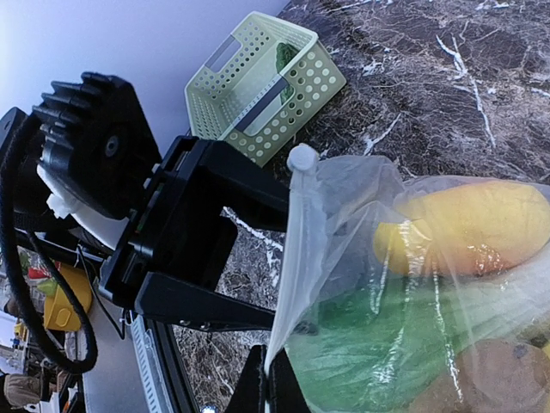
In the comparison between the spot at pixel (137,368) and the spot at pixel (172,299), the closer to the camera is the spot at pixel (172,299).
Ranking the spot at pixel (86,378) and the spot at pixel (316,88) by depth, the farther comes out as the spot at pixel (86,378).
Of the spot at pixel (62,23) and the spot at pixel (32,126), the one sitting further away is the spot at pixel (62,23).
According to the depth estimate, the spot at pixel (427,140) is 242 mm from the camera.
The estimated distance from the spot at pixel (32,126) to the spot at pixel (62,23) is 661 mm.
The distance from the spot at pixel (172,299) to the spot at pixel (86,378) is 787 mm.
